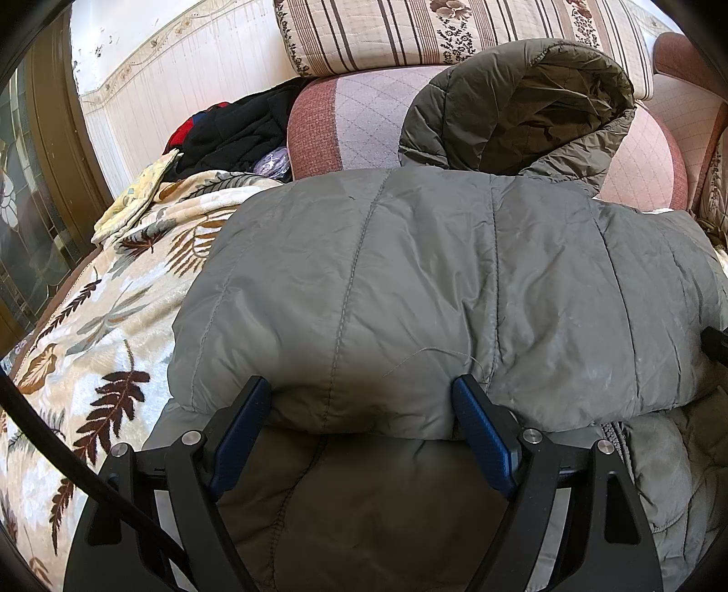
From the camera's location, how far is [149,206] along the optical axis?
1.541 feet

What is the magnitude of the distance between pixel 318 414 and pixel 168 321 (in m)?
0.197

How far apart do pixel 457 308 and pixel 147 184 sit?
686 millimetres

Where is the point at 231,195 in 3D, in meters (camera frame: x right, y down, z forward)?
(-0.200, -0.167, 0.373)

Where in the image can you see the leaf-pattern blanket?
(91, 318)

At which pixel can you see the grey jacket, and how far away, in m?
[455,291], 0.114 m

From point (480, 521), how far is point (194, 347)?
150 millimetres

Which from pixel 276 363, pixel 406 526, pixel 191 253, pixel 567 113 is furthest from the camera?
pixel 191 253

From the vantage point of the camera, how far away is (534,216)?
0.416 ft

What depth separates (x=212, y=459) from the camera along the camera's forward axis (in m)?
0.063

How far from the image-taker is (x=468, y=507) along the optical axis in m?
0.078

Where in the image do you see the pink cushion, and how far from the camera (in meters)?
(359, 114), 0.330 meters

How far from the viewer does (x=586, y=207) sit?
126 millimetres

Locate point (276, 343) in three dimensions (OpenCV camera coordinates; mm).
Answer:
(-36, 16, 111)

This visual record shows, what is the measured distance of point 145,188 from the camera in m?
0.448

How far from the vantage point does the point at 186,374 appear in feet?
0.389

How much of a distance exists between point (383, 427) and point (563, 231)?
0.436ft

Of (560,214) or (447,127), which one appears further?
(447,127)

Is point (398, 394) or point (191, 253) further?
point (191, 253)

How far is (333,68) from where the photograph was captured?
1.080ft
